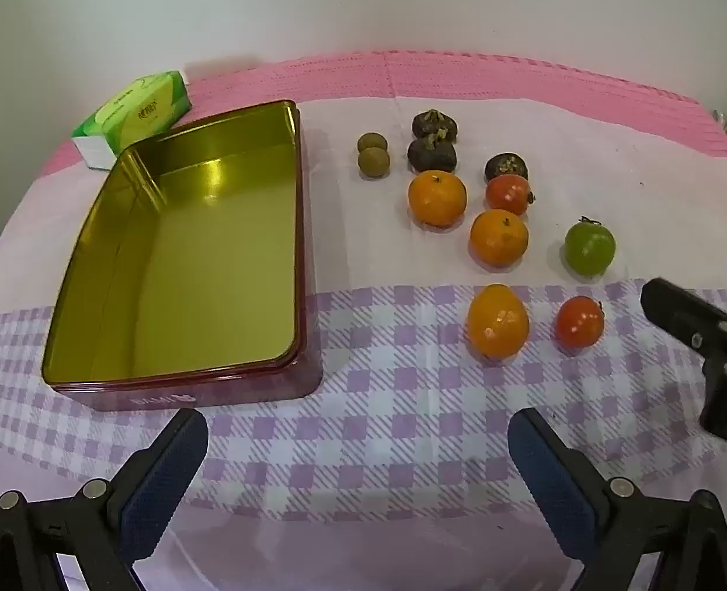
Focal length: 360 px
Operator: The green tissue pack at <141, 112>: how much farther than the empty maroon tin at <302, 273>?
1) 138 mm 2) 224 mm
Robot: 1)
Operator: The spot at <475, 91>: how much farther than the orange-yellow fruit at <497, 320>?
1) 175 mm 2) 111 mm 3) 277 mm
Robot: 1)
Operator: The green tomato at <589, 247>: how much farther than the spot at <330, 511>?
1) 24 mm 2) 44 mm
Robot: 2)
